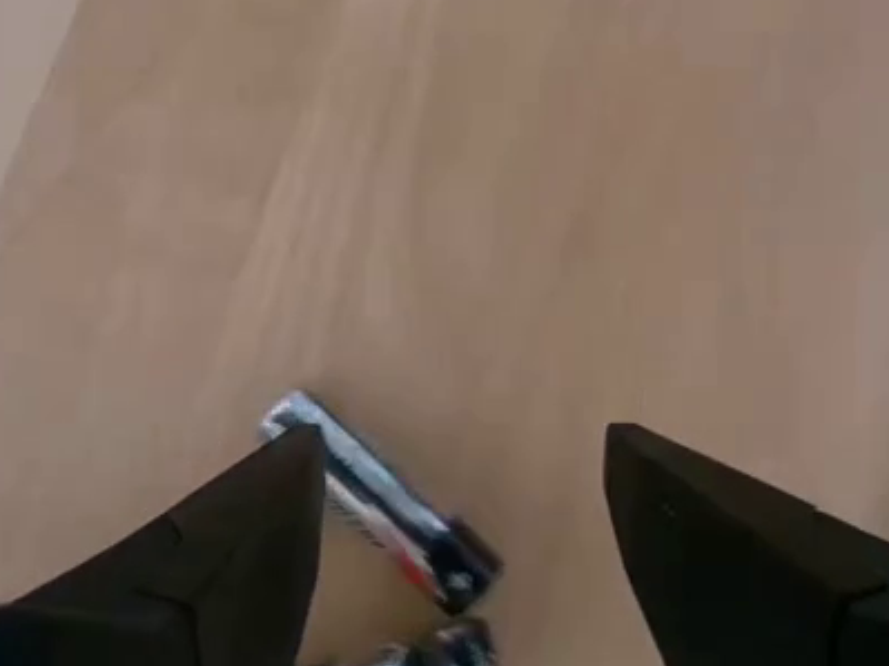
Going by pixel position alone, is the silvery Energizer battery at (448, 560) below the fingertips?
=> yes
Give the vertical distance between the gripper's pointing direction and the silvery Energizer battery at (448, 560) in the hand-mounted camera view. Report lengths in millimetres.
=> down: 25
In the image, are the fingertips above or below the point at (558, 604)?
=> above
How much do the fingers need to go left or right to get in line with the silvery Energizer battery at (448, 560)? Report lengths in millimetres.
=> left: 2
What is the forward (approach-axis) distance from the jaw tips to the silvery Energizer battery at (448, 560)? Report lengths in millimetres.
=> 8
